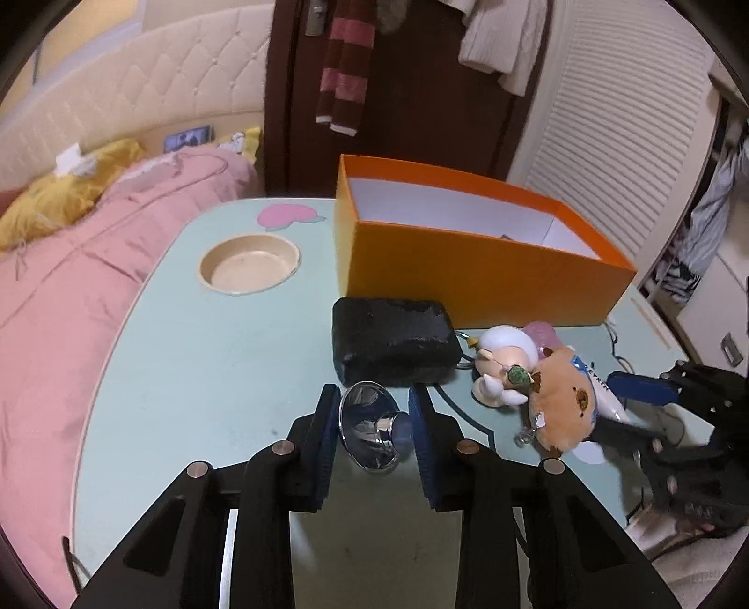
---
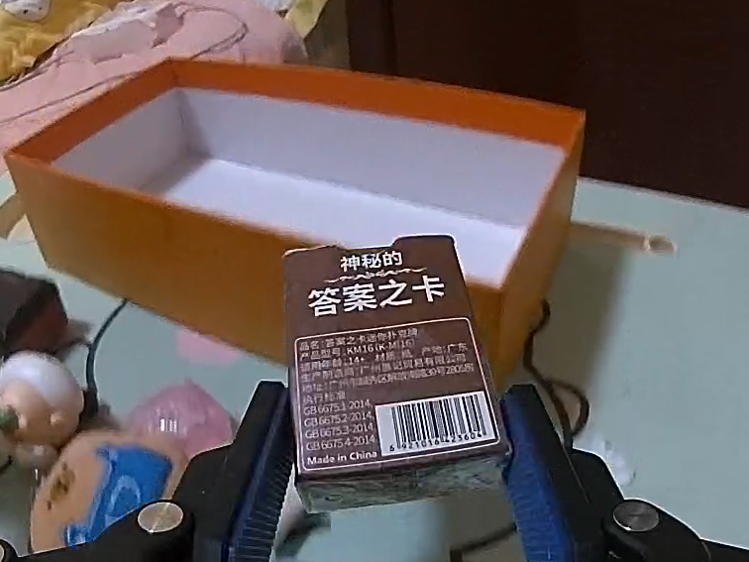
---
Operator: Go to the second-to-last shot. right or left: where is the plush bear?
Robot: Right.
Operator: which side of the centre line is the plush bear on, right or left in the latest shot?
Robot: Left.
